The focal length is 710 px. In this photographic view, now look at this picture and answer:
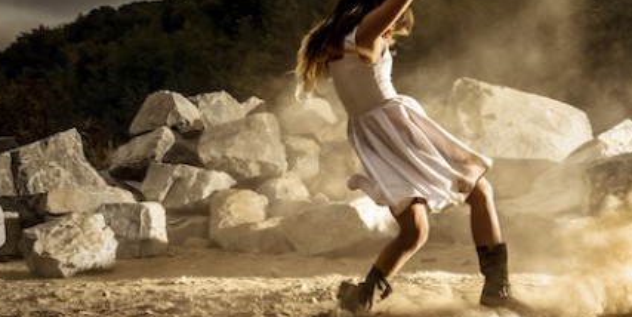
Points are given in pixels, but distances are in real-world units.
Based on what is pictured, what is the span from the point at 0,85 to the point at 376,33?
23.3 m

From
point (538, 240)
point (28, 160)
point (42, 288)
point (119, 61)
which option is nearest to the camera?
point (42, 288)

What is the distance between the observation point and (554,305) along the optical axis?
12.2ft

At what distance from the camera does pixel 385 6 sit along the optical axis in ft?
10.5

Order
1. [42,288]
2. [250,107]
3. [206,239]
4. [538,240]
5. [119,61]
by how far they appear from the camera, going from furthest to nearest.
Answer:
[119,61] → [250,107] → [206,239] → [538,240] → [42,288]

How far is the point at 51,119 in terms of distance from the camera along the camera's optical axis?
1812cm

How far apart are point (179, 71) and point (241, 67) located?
3.51 metres

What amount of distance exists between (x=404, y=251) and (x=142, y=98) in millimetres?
14495

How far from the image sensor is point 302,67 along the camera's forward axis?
362 cm

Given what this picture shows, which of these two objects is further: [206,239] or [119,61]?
[119,61]

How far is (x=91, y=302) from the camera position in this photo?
4266 mm

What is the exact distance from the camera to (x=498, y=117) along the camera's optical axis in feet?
26.3

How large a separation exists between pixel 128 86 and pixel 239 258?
11.7m

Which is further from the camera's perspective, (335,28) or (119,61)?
(119,61)

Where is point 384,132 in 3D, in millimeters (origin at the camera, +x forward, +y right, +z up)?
(3470, 328, 129)

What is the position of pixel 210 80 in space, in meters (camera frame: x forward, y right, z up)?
(15.71, -2.36, 1.74)

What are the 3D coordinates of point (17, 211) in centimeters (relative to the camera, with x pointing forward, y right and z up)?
(809, -343, -60)

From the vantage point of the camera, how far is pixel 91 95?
57.9 ft

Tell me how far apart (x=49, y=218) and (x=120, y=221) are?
1.08 m

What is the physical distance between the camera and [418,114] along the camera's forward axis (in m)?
3.55

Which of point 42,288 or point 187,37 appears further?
point 187,37

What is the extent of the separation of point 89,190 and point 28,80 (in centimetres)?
1690

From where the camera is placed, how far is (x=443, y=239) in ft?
23.4
